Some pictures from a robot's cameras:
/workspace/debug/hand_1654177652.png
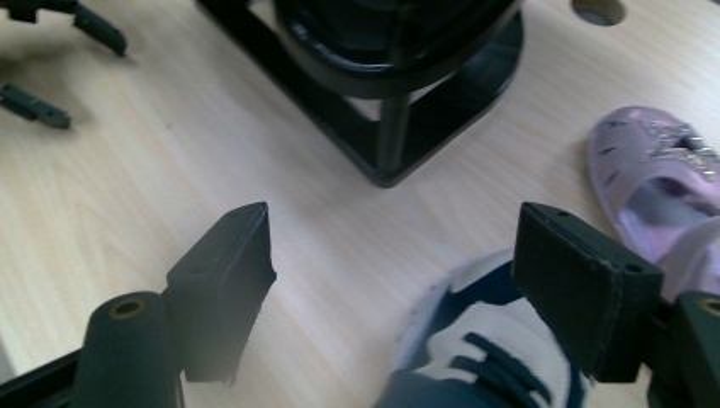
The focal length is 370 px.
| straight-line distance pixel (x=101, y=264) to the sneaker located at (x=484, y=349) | 9.2 in |
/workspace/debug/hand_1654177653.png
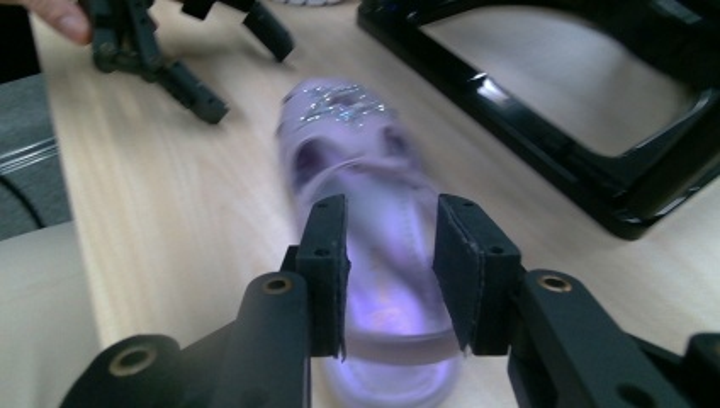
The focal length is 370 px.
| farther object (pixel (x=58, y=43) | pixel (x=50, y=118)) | pixel (x=50, y=118) |
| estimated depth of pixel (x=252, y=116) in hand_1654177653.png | 9.8 in |
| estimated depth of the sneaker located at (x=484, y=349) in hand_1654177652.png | 6.4 in |
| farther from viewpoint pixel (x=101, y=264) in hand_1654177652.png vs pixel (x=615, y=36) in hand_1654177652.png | pixel (x=615, y=36) in hand_1654177652.png |
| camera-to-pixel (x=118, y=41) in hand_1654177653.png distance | 8.1 in |
